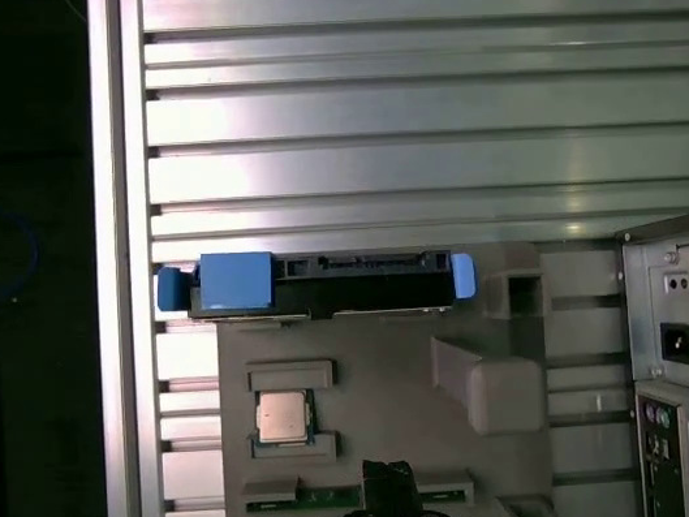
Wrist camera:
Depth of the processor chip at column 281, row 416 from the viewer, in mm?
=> 325mm
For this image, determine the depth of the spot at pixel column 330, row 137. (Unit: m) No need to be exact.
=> 0.36m
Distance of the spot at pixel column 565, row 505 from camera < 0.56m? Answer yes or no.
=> yes
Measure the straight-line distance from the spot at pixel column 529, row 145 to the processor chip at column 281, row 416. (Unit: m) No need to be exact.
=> 0.25m
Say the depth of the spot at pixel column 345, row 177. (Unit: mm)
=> 353mm
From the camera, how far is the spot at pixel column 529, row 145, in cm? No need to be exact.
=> 36cm
